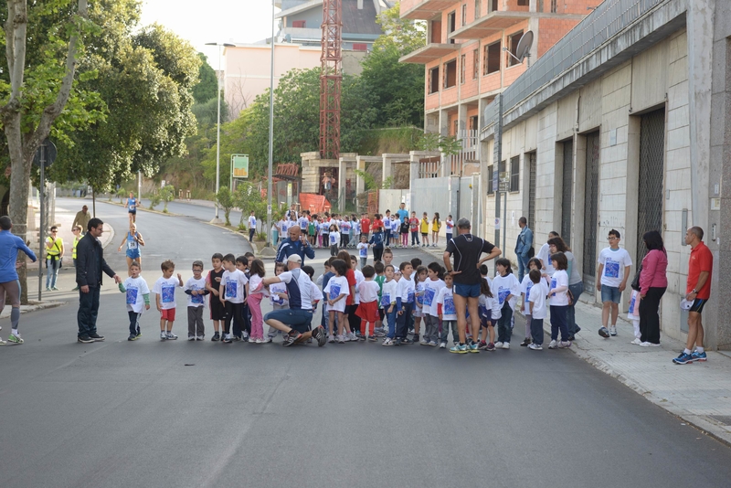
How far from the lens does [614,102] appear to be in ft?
57.4

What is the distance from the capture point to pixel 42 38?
25.3m

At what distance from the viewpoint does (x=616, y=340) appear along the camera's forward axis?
531 inches

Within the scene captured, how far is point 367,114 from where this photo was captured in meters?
65.3

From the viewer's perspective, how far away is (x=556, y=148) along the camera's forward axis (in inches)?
899

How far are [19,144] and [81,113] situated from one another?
1824 millimetres

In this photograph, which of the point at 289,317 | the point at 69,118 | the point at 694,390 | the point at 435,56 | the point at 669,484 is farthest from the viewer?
the point at 435,56

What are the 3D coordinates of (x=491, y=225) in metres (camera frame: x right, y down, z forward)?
(4.74, -0.71, 32.94)

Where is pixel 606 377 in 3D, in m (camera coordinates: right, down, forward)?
(2.93, 1.63, 10.63)

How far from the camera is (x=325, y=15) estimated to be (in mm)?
66312

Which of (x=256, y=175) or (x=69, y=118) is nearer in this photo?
(x=69, y=118)

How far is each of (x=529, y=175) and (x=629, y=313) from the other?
13759mm

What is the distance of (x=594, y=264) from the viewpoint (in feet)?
65.5

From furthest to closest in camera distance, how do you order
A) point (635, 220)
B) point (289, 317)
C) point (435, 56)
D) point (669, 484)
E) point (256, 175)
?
point (256, 175) > point (435, 56) > point (635, 220) > point (289, 317) > point (669, 484)

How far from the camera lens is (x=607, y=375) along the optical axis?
10844mm

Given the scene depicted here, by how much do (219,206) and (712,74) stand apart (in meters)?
52.6

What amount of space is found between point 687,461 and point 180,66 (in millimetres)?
27899

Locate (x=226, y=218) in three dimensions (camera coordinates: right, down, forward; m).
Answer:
(-8.41, -1.52, 52.72)

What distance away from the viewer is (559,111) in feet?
73.7

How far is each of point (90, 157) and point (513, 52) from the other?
2696 cm

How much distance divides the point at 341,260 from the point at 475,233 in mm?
23788

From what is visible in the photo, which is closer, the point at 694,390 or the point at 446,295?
the point at 694,390

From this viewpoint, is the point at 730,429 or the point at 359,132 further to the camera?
the point at 359,132
